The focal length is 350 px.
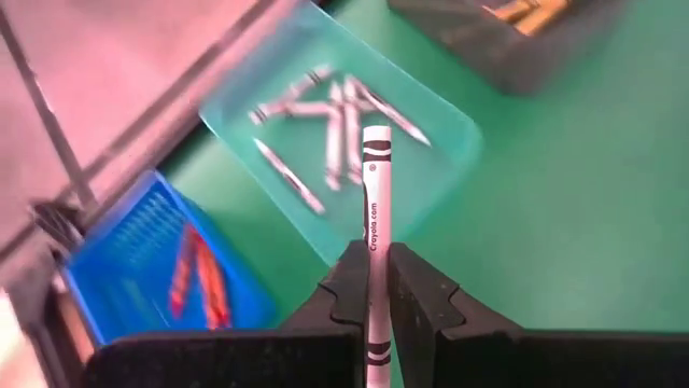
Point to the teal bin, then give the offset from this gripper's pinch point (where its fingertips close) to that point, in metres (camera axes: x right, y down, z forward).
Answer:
(345, 140), offset (-0.012, -0.068, 0.192)

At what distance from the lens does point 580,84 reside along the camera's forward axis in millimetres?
266

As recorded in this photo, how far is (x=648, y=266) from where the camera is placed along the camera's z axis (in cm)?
22.5

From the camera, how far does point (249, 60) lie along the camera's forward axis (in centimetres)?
28.2

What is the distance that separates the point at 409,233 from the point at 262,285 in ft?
0.432

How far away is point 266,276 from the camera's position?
11.67 inches

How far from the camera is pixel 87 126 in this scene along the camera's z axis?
57.07 inches

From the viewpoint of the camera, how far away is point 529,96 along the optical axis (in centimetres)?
27.4

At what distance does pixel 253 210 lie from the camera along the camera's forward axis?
0.316 m

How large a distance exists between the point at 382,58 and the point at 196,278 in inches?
10.25

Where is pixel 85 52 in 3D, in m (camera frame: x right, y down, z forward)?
(-1.197, -0.661, 1.576)

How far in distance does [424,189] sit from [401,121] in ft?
0.201

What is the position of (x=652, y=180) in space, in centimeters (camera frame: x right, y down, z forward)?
(21.0, -1.1, 23.7)

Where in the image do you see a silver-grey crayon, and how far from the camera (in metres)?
(376, 184), 0.096 metres

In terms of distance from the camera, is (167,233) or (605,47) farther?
(167,233)

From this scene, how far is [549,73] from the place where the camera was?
0.267 meters

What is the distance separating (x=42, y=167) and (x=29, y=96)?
432 mm

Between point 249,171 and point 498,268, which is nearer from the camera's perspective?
point 498,268

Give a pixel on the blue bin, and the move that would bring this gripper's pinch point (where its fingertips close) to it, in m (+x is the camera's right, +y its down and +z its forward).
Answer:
(162, 259), offset (-0.185, 0.039, 0.218)
